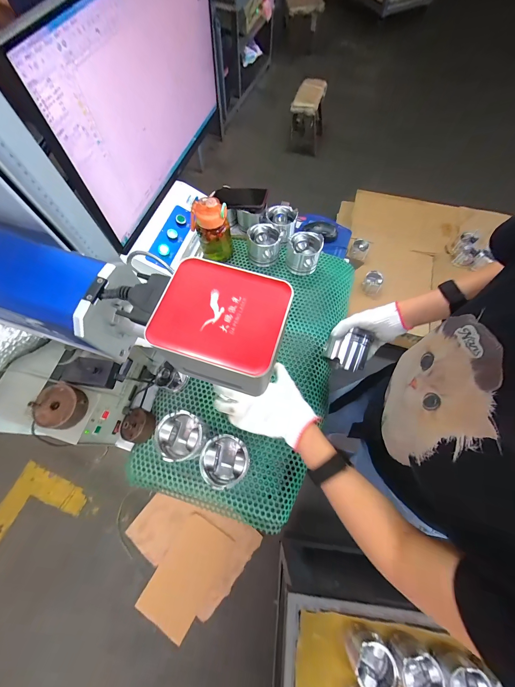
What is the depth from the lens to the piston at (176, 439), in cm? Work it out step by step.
Opposite edges: (153, 437), (206, 437)
Physical span across the view ≈ 11.1 cm
Span in the image = 206 - 153 = 53 px
Focal length ≈ 260 px
Distance = focal length * physical span / span in the image = 260 * 11.1 / 53 = 54.5 cm
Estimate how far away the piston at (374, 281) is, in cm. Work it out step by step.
Opposite edges: (373, 270), (373, 295)
Physical span across the view ≈ 13.6 cm
Span in the image = 295 - 270 = 25 px
Distance = focal length * physical span / span in the image = 260 * 13.6 / 25 = 141.4 cm
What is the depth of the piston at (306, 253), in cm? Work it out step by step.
Opposite edges: (304, 231), (304, 276)
Physical span across the view ≈ 12.4 cm
Span in the image = 276 - 231 = 45 px
Distance = focal length * physical span / span in the image = 260 * 12.4 / 45 = 71.6 cm
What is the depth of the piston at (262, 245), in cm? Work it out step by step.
Opposite edges: (263, 223), (263, 267)
Physical span across the view ≈ 12.7 cm
Span in the image = 267 - 223 = 44 px
Distance = focal length * physical span / span in the image = 260 * 12.7 / 44 = 75.0 cm
